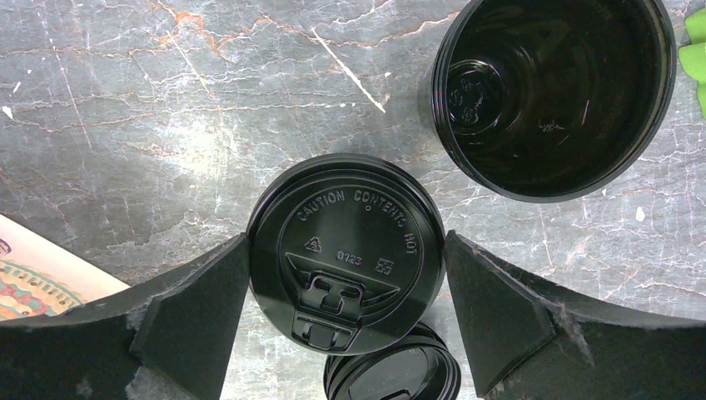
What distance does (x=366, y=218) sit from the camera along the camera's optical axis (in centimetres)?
14.7

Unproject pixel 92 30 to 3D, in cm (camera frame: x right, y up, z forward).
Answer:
(-15.9, 10.5, 22.0)

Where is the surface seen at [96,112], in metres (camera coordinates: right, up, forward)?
(-0.165, 0.057, 0.231)

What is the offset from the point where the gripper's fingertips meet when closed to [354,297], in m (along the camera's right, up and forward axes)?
(0.003, -0.025, 0.004)

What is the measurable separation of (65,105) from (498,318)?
0.905ft

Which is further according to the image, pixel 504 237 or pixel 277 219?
pixel 504 237

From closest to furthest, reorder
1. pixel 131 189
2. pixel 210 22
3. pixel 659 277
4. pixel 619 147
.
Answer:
pixel 619 147
pixel 210 22
pixel 131 189
pixel 659 277

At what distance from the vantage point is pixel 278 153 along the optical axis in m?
0.240

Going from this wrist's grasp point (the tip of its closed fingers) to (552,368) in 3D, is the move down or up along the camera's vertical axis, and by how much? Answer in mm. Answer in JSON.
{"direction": "down", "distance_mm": 17}

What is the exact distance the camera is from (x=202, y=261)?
111mm

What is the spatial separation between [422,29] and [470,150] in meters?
0.084

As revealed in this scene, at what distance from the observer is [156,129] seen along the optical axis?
0.769ft

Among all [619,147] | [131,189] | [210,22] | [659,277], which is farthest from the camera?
[659,277]

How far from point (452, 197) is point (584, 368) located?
0.194 meters

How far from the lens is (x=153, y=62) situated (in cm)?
22.5

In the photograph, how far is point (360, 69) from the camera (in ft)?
0.754

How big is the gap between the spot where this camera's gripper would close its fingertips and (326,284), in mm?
21

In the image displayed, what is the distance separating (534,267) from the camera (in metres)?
0.266

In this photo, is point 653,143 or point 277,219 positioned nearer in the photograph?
point 277,219

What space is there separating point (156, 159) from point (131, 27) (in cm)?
8.1

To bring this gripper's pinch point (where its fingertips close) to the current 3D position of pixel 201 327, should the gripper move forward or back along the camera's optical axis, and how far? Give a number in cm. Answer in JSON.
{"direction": "back", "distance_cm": 4.9}

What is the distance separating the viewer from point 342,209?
0.146 m

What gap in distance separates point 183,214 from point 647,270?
343 mm

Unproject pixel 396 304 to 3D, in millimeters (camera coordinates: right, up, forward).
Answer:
(20, -45, 157)

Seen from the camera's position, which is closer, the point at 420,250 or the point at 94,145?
the point at 420,250

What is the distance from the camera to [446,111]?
0.134m

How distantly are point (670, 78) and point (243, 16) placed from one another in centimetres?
21.6
